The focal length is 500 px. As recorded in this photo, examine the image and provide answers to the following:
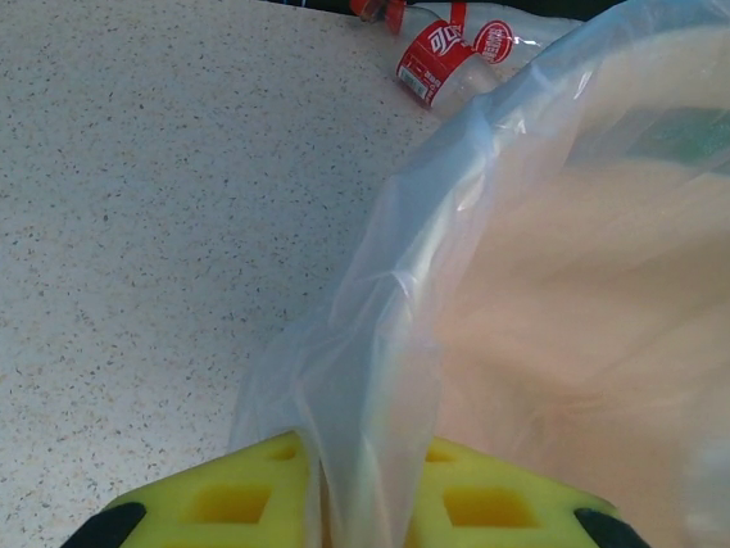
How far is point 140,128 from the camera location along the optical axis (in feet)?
1.31

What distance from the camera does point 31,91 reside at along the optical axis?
1.273 feet

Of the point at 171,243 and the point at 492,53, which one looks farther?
the point at 492,53

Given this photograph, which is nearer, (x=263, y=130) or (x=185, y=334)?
(x=185, y=334)

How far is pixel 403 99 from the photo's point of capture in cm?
48.1

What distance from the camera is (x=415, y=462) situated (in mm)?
74

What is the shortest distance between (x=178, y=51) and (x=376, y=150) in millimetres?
196

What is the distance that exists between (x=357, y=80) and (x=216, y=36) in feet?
0.45

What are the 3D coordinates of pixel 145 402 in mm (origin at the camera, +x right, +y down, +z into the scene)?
(-149, 87, 334)

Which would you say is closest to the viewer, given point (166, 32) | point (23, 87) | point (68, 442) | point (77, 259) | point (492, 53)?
point (68, 442)

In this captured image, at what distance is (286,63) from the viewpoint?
0.46 meters

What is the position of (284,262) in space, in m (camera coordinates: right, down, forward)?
(-0.064, -0.009, 0.393)

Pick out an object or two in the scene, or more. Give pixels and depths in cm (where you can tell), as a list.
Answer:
- red-labelled bottle (441, 54): 43.5 cm
- clear bag liner (365, 349)

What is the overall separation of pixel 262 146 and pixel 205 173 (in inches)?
2.14

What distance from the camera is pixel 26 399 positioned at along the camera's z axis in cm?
31.6

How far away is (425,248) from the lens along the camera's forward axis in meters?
0.08

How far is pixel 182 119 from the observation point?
41.4cm

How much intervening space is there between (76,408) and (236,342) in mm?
112
